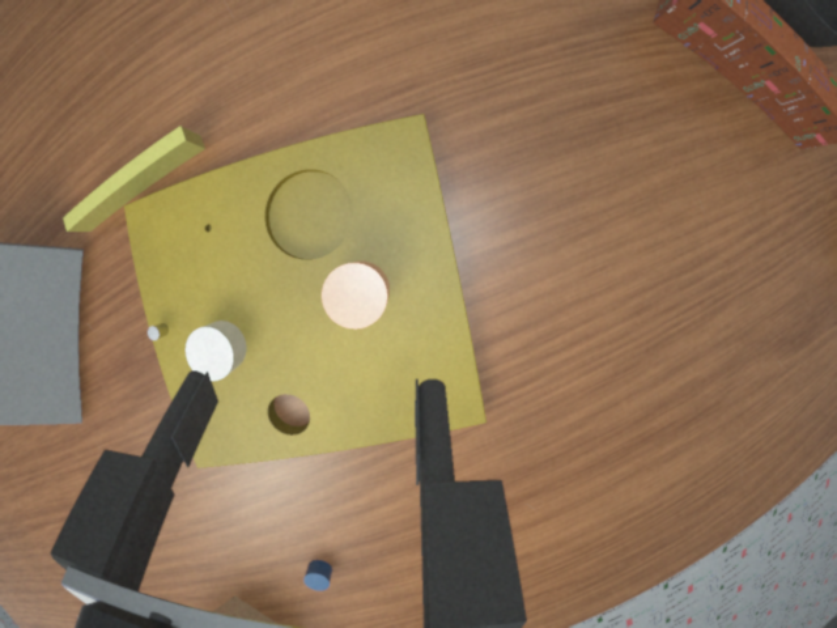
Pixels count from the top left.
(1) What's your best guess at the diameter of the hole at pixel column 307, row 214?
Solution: around 4.2 centimetres
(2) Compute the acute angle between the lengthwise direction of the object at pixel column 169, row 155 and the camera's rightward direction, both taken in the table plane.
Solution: around 24°
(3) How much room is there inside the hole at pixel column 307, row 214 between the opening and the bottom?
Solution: around 0.7 centimetres
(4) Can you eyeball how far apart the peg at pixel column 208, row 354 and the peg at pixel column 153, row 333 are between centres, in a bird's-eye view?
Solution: around 3.7 centimetres
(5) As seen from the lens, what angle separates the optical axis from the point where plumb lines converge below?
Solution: around 9°
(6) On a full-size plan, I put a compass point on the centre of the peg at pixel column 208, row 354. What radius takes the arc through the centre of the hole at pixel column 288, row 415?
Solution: around 4.8 centimetres
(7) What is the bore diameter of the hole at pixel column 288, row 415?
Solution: around 2.3 centimetres
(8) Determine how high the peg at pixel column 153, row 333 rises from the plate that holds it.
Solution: around 1.0 centimetres
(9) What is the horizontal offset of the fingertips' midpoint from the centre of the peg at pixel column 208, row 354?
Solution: around 5.9 centimetres
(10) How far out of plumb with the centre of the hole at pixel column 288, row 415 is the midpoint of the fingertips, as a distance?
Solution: around 4.3 centimetres
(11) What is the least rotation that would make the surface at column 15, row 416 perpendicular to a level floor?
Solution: around 45°
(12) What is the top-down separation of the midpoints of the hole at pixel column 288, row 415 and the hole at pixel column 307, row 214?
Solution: around 9.8 centimetres
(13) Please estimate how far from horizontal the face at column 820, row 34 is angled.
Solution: around 84°
